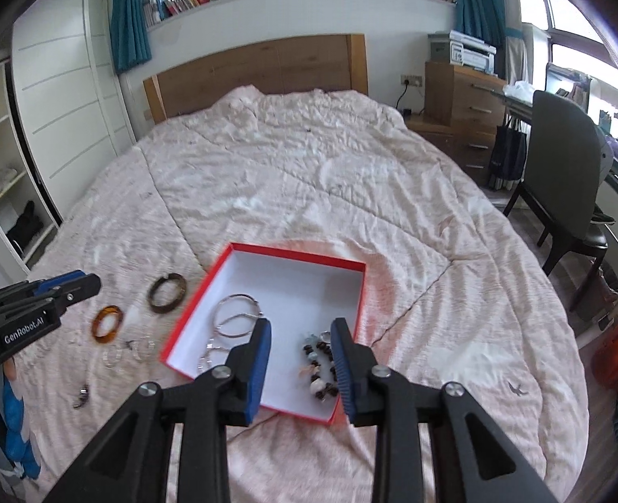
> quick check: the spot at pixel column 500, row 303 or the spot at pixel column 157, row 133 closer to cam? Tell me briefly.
That would be the spot at pixel column 500, row 303.
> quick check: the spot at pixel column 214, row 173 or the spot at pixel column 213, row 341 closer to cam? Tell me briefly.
That would be the spot at pixel column 213, row 341.
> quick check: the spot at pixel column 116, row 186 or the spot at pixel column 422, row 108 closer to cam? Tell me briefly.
That would be the spot at pixel column 116, row 186.
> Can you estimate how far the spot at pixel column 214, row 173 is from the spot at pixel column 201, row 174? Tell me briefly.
5.1 cm or so.
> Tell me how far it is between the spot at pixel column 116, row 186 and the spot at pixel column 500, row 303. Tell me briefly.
Close to 119.5 cm.
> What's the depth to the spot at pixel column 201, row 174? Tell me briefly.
Approximately 67.4 cm.
